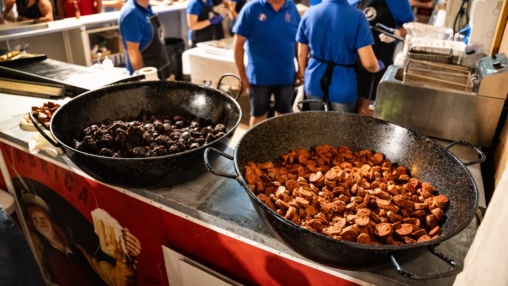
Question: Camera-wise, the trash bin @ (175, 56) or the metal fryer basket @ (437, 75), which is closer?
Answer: The metal fryer basket

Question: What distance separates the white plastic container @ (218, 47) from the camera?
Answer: 302 centimeters

